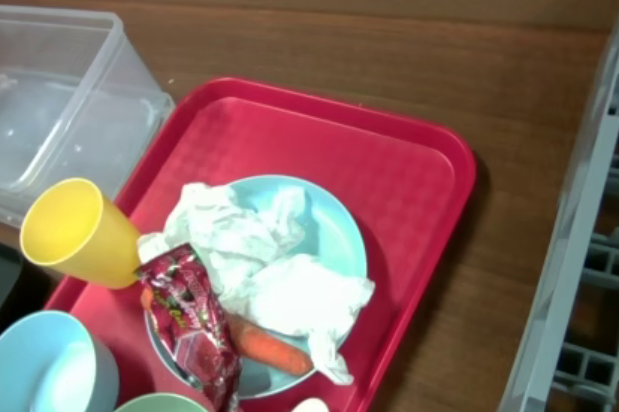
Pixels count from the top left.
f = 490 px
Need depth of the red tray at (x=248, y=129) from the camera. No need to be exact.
Depth: 46 cm.
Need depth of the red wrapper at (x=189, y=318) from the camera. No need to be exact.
Depth: 36 cm.
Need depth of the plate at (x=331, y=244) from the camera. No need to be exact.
Depth: 38 cm.
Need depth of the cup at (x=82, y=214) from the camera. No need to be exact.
Depth: 41 cm.
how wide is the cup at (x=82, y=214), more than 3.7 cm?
yes
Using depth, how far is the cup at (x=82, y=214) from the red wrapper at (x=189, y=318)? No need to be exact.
They're about 14 cm apart.
